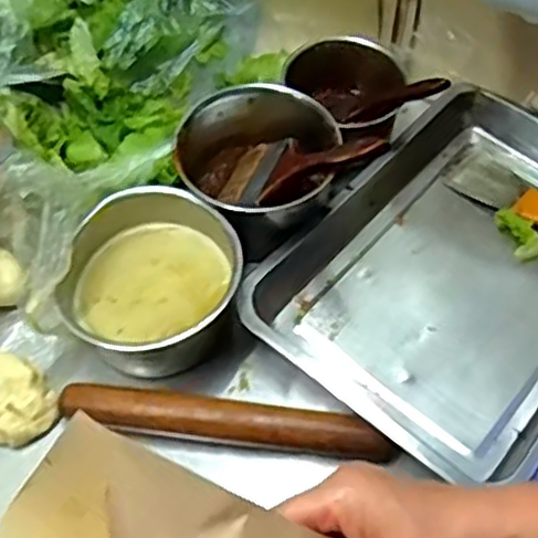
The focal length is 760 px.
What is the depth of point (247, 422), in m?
0.597
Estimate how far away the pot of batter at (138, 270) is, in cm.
66.6
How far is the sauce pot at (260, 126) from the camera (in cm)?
73.9
